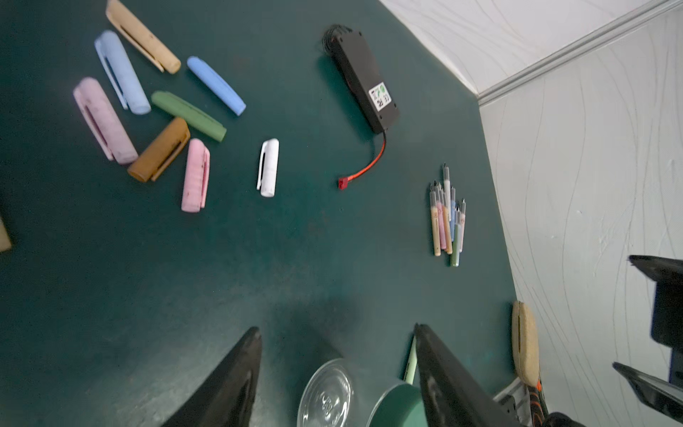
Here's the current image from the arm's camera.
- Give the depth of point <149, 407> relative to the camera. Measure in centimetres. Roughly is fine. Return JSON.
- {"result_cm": 16}
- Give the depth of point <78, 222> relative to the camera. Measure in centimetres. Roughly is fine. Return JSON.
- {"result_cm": 16}
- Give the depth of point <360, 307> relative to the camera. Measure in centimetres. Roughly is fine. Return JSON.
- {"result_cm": 29}
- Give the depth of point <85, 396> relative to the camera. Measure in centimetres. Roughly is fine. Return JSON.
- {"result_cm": 15}
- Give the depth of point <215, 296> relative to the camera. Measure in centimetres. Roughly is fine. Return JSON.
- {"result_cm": 20}
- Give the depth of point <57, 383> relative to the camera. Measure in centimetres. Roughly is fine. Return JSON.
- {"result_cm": 14}
